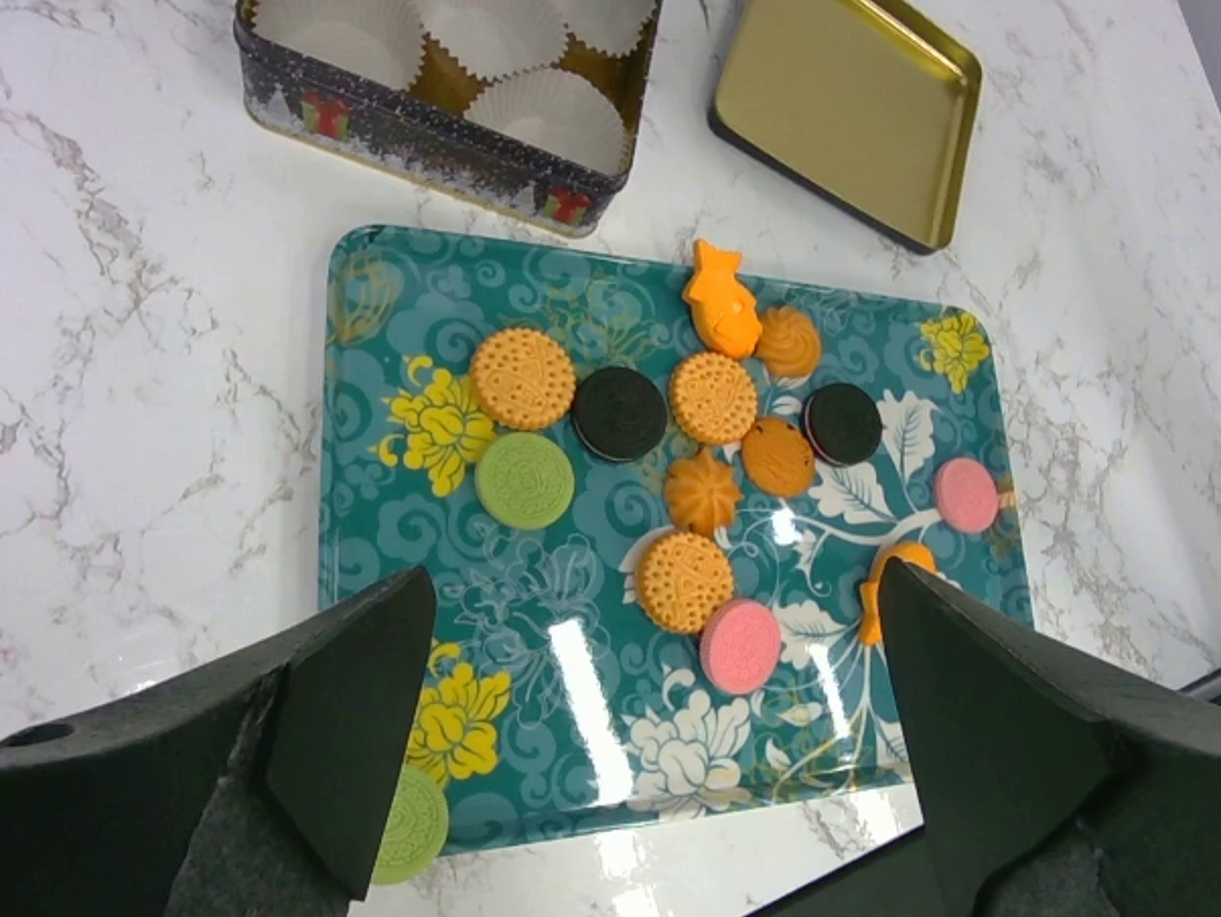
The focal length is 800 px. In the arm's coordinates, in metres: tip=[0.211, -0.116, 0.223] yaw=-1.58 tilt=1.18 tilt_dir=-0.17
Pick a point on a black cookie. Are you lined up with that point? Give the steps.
Black cookie: pixel (619, 408)
Going straight down, the gripper lands at: (467, 649)
Gap right in the image ≈ 0.062 m
Gap up in the image ≈ 0.113 m
Image right, in the arm's axes = (cos(yaw), sin(yaw)) = (cos(-1.58), sin(-1.58)) = (-0.009, -1.000)
Image up, in the arm's axes = (-sin(yaw), cos(yaw)) = (1.000, -0.009)
Move = gap right × image right + gap up × image up = 0.062 × (-0.009, -1.000) + 0.113 × (1.000, -0.009) = (0.112, -0.063) m
Goal = tip + move = (0.211, -0.116) + (0.112, -0.063) = (0.323, -0.179) m
Length of the move = √(0.112² + (-0.063)²) = 0.129 m
Lined up (within 0.02 m)? 0.129 ≥ 0.02, so no
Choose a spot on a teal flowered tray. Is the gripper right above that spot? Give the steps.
Teal flowered tray: pixel (570, 717)
Going straight down, the gripper lands at: (467, 649)
Gap right in the image ≈ 0.047 m
Gap up in the image ≈ -0.028 m
Image right, in the arm's axes = (cos(yaw), sin(yaw)) = (cos(-1.58), sin(-1.58)) = (-0.009, -1.000)
Image up, in the arm's axes = (-sin(yaw), cos(yaw)) = (1.000, -0.009)
Move = gap right × image right + gap up × image up = 0.047 × (-0.009, -1.000) + (-0.028) × (1.000, -0.009) = (-0.028, -0.047) m
Goal = tip + move = (0.211, -0.116) + (-0.028, -0.047) = (0.183, -0.163) m
Length of the move = √((-0.028)² + (-0.047)²) = 0.055 m
Lined up (within 0.02 m)? 0.055 ≥ 0.02, so no
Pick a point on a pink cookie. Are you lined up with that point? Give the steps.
Pink cookie: pixel (741, 636)
Going straight down, the gripper lands at: (467, 649)
Gap right in the image ≈ 0.124 m
Gap up in the image ≈ 0.009 m
Image right, in the arm's axes = (cos(yaw), sin(yaw)) = (cos(-1.58), sin(-1.58)) = (-0.009, -1.000)
Image up, in the arm's axes = (-sin(yaw), cos(yaw)) = (1.000, -0.009)
Move = gap right × image right + gap up × image up = 0.124 × (-0.009, -1.000) + 0.009 × (1.000, -0.009) = (0.008, -0.124) m
Goal = tip + move = (0.211, -0.116) + (0.008, -0.124) = (0.219, -0.240) m
Length of the move = √(0.008² + (-0.124)²) = 0.124 m
Lined up (within 0.02 m)? 0.124 ≥ 0.02, so no
